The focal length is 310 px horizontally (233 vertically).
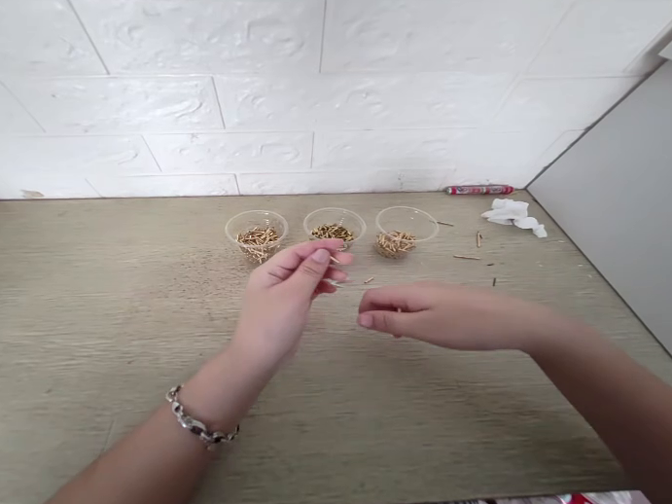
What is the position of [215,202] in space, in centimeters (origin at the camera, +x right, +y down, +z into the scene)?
(-17.8, -9.6, 42.8)

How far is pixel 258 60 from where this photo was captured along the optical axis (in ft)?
0.833

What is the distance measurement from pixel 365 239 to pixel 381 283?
0.080 meters

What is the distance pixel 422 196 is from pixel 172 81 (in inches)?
14.91

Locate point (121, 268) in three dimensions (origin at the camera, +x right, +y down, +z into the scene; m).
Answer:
(-0.250, 0.027, 0.333)

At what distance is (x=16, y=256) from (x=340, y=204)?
1.384 ft

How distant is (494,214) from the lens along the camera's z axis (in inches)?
17.78

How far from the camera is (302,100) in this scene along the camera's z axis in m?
0.304

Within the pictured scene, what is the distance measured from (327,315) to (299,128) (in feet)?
0.906

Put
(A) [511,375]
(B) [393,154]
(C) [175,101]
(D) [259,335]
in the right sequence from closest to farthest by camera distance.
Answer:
(D) [259,335] < (C) [175,101] < (A) [511,375] < (B) [393,154]

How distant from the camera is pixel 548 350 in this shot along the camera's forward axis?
20.3 centimetres

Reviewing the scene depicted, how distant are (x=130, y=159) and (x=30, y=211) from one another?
19.2cm

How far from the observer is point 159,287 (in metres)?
0.324

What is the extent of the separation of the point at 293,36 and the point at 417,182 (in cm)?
29.5

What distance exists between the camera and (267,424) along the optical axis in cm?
26.3

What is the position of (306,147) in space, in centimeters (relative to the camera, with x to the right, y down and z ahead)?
(-3.7, -17.2, 37.2)

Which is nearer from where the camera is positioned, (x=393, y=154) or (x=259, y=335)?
(x=259, y=335)

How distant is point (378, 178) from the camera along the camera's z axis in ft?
1.484

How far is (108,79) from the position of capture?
248 mm

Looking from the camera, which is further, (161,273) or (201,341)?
(161,273)

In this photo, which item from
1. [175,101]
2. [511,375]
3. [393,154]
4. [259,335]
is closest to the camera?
[259,335]

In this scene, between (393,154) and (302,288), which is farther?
(393,154)

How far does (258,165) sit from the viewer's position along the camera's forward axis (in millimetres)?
388
